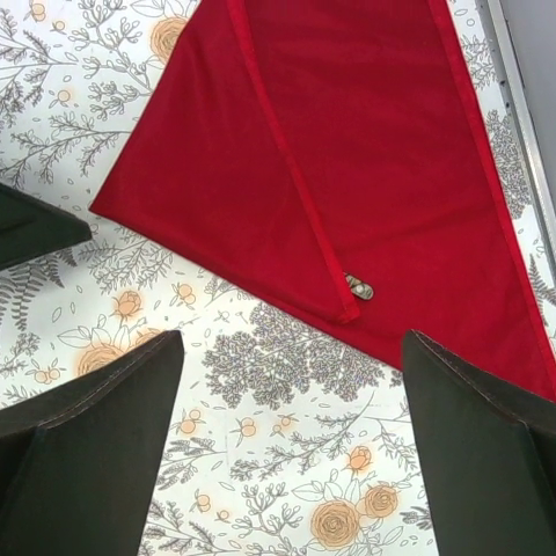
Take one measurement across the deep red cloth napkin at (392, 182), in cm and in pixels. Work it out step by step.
True span ≈ 25.2 cm
Edge pixels: (318, 327), (460, 52)
Apparent span = √((460 − 318)² + (327 − 52)²) = 309 px
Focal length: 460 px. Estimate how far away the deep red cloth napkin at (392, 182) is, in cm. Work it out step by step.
Distance from the camera = focal length × true span ÷ apparent span = 460 × 25.2 ÷ 309 = 37.5 cm
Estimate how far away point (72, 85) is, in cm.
35.0
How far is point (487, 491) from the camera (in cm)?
8.4
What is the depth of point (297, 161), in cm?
36.1
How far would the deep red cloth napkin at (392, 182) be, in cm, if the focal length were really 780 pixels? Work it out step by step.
Distance from the camera = focal length × true span ÷ apparent span = 780 × 25.2 ÷ 309 = 63.6 cm
